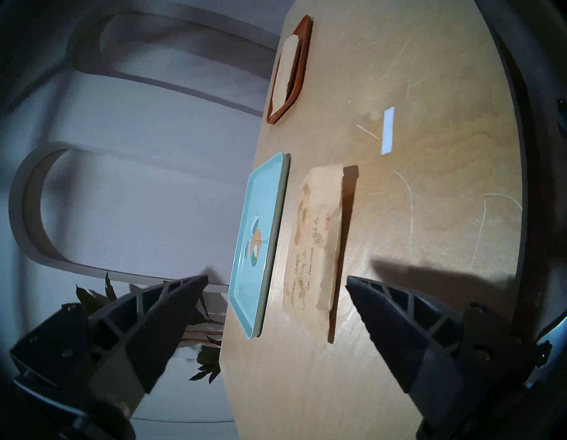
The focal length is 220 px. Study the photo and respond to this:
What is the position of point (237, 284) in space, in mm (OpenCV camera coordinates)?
(-106, 168, 543)

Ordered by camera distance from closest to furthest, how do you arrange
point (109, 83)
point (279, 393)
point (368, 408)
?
point (368, 408)
point (279, 393)
point (109, 83)

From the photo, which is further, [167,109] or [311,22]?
[167,109]

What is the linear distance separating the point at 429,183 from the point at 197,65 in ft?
6.632

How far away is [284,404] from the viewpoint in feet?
0.808

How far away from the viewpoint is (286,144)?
41.6 centimetres

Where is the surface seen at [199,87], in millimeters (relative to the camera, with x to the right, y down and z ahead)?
(-633, -1033, 1586)

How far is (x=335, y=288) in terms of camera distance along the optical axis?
0.693 feet

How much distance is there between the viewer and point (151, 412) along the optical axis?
1356mm

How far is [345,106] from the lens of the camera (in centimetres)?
25.2

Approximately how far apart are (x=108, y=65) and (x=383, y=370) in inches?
88.30

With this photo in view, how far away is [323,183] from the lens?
22.3 cm

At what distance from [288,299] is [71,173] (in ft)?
5.961

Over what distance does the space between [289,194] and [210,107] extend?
4.589 feet

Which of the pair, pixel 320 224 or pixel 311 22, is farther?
pixel 311 22

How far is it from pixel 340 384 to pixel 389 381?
0.057 metres

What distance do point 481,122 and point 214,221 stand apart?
1643 mm

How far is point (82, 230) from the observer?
4.221 feet

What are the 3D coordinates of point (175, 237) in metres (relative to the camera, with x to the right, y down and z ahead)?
(-0.759, 0.133, 1.525)

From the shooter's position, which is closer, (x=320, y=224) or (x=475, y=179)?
(x=475, y=179)

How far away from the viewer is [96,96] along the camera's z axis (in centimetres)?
115.5

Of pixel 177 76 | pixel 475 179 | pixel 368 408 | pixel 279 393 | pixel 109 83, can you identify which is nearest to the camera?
pixel 475 179

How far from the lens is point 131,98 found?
124.5 centimetres
